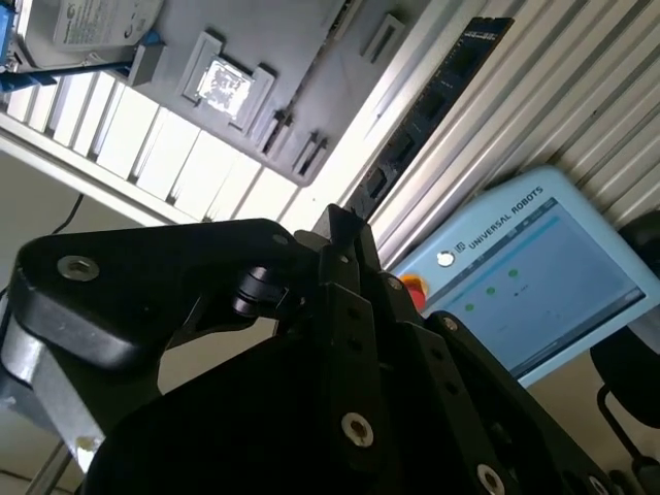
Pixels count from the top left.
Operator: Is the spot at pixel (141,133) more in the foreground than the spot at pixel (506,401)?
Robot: No.
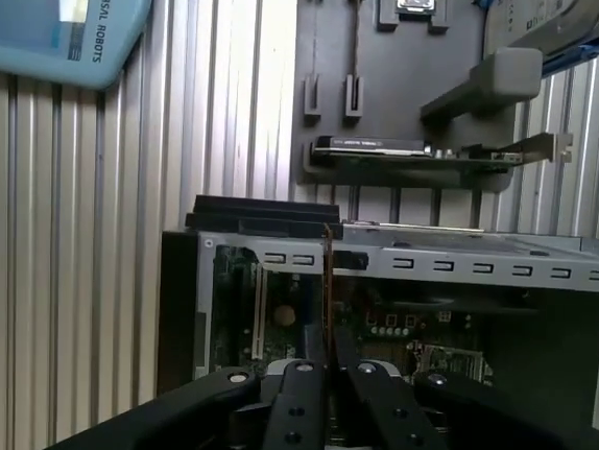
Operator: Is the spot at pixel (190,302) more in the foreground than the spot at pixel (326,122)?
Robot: Yes.
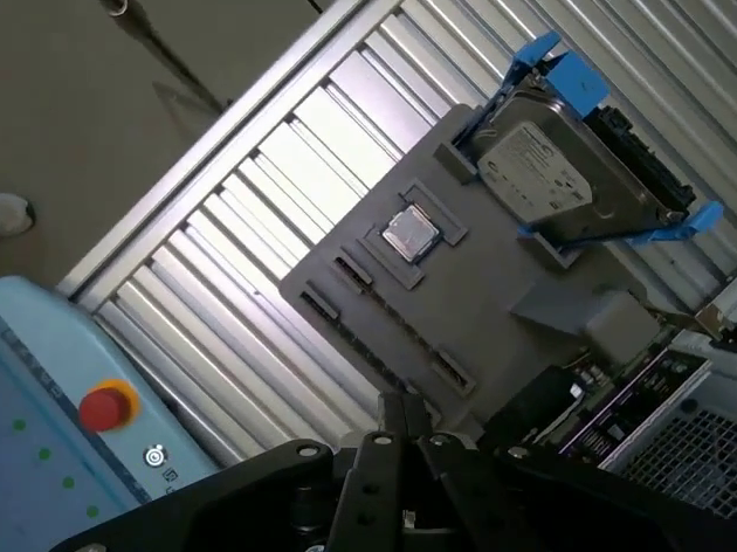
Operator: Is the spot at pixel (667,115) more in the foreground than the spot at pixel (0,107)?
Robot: Yes.
